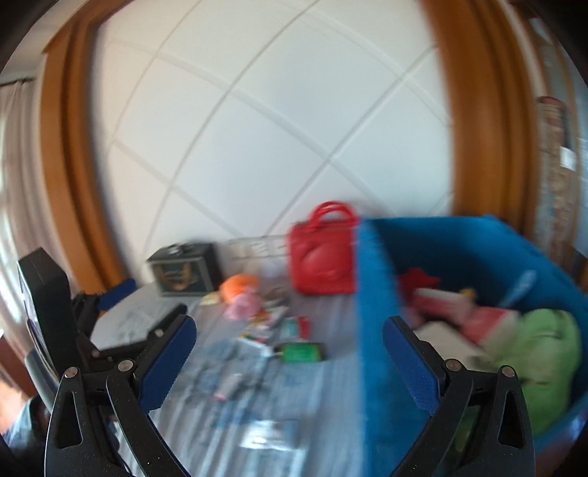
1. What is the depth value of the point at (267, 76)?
0.579 m.
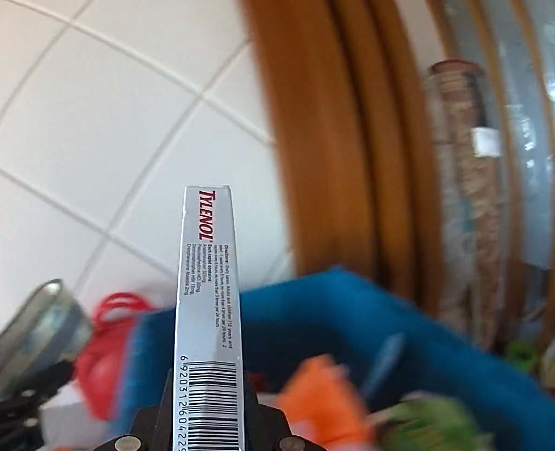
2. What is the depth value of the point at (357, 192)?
0.813 m.
